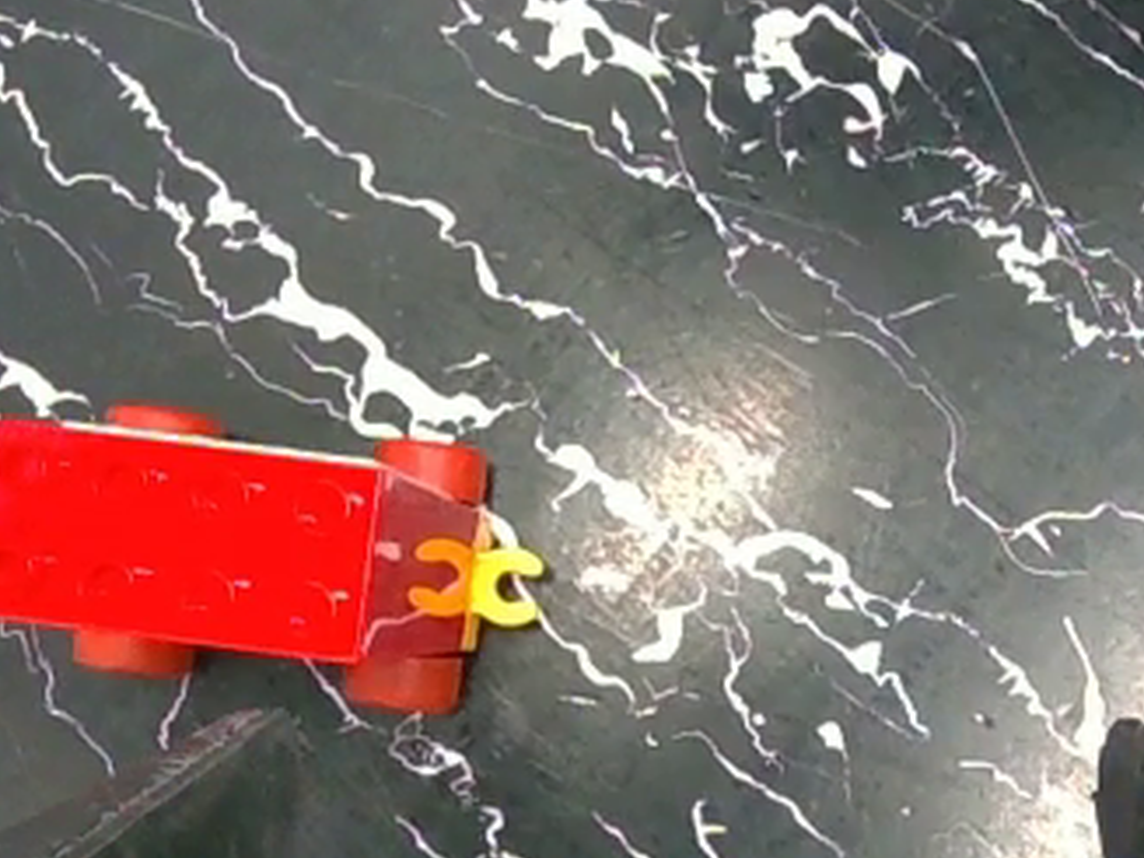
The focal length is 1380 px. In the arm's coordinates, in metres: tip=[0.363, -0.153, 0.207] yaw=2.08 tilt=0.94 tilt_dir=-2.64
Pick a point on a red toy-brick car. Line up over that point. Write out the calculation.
Red toy-brick car: at (152, 537)
Going straight down, the gripper lands at: (695, 709)
Gap right in the image ≈ -0.086 m
Gap up in the image ≈ 0.029 m
Image right, in the arm's axes = (cos(yaw), sin(yaw)) = (cos(2.08), sin(2.08)) = (-0.487, 0.873)
Image up, in the arm's axes = (-sin(yaw), cos(yaw)) = (-0.873, -0.487)
Move = gap right × image right + gap up × image up = -0.086 × (-0.487, 0.873) + 0.029 × (-0.873, -0.487) = (0.017, -0.089) m
Goal = tip + move = (0.363, -0.153) + (0.017, -0.089) = (0.380, -0.242) m
Distance to move = √(0.017² + (-0.089)²) = 0.091 m
Lined up to begin with (within 0.02 m)? 0.091 ≥ 0.02, so no
